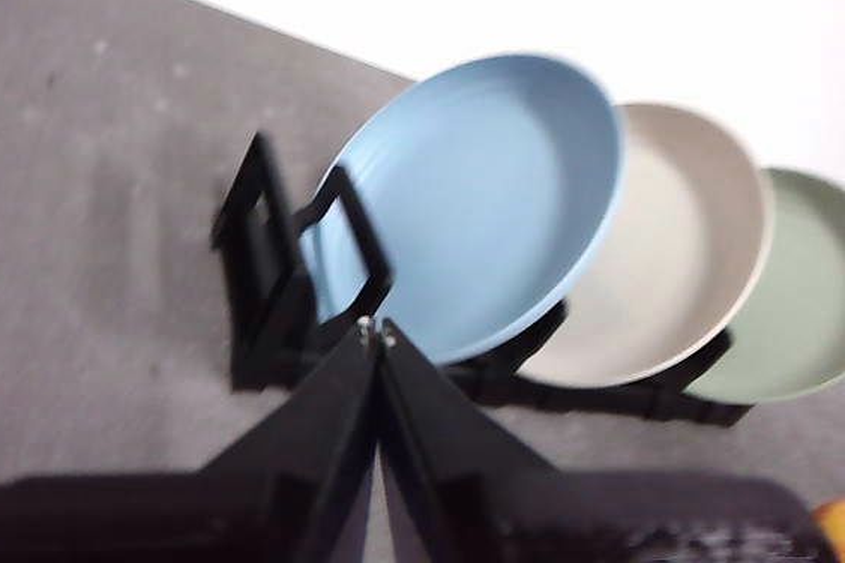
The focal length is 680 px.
<question>What forward distance along the tool axis separates the fingertips from the blue plate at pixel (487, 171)? I need it in mm.</question>
<answer>approx. 272 millimetres</answer>
<question>Checking alignment with the blue plate: does the arm go left or right?</question>
<answer>right</answer>
